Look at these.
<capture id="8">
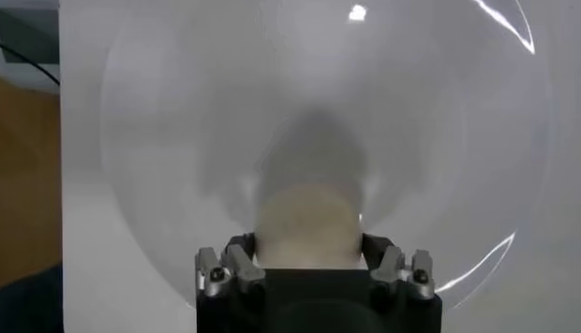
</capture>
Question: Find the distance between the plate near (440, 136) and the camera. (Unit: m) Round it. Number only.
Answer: 0.24

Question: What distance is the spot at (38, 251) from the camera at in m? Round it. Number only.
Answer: 1.02

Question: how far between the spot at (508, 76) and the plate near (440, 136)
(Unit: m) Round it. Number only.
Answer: 0.07

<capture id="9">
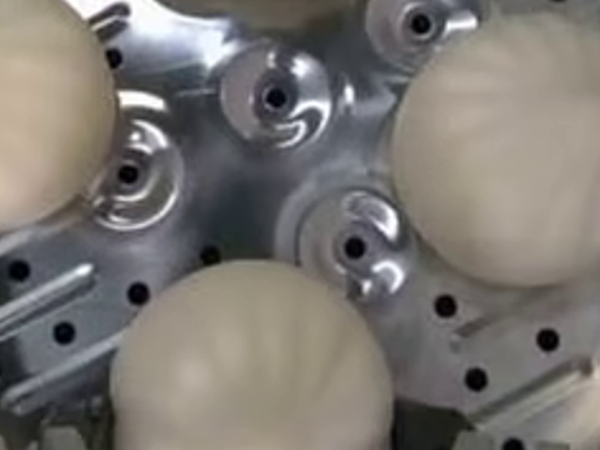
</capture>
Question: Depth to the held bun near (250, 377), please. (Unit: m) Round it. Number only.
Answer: 0.22

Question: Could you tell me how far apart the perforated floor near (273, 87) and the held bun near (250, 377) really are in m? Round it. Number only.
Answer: 0.09

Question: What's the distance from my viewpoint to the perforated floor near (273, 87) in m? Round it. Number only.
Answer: 0.26

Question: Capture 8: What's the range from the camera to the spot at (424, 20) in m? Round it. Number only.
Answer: 0.23

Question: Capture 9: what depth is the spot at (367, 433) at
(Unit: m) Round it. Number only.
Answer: 0.23

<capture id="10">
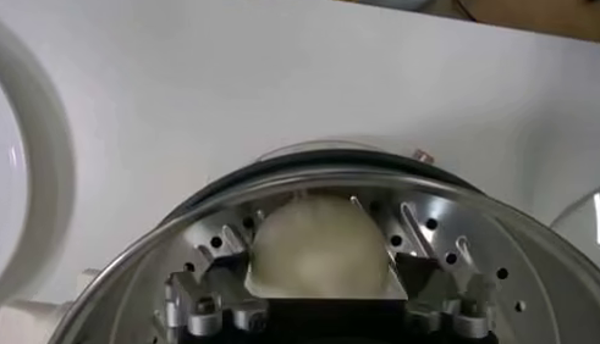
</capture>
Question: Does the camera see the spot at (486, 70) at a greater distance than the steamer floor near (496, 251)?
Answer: yes

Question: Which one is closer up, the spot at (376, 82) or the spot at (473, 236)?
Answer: spot at (473, 236)

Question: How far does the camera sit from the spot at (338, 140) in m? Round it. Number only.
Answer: 0.37

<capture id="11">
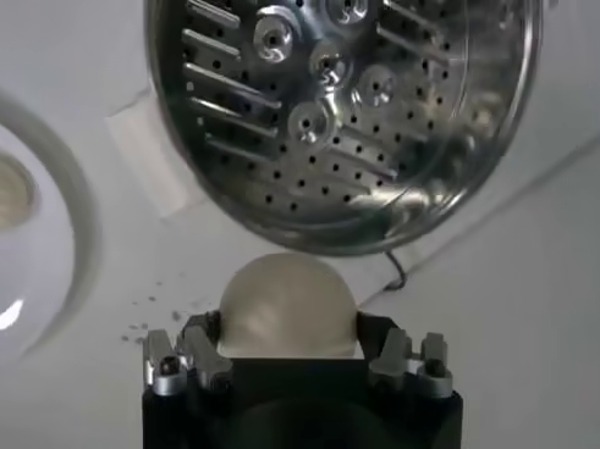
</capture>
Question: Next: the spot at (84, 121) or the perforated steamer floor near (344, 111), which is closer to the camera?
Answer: perforated steamer floor near (344, 111)

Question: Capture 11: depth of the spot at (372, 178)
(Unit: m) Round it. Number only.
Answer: 0.39

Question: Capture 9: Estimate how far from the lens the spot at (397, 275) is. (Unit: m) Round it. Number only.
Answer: 0.26

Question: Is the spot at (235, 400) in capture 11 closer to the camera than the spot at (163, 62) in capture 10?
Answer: yes

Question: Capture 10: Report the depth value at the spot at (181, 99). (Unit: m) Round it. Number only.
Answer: 0.37

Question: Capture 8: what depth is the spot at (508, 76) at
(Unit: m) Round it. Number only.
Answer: 0.23

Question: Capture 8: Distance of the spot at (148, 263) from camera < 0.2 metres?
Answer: no

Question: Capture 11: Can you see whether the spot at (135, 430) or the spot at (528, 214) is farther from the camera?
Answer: spot at (528, 214)

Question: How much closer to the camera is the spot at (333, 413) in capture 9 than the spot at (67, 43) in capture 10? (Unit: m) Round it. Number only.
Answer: 0.14

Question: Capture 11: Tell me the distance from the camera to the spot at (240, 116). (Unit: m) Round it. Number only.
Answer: 0.34

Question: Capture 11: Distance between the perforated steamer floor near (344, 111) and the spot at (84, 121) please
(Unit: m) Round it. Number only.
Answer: 0.28

